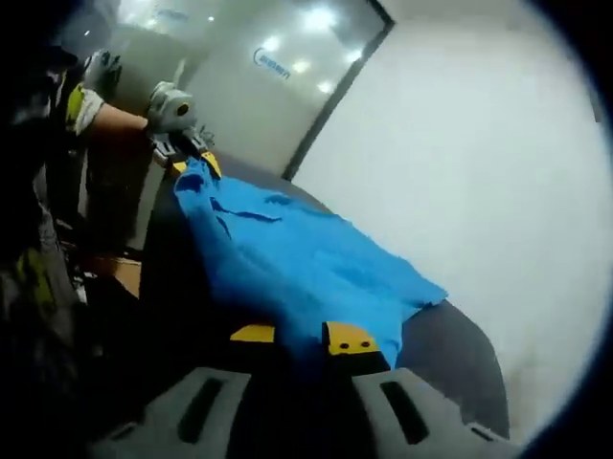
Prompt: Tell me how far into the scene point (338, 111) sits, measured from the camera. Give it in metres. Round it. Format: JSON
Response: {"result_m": 1.03}

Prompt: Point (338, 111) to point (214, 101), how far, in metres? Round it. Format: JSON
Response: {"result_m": 0.69}

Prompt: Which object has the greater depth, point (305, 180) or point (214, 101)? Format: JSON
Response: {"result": "point (305, 180)"}

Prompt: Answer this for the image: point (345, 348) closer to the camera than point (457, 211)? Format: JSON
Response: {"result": true}

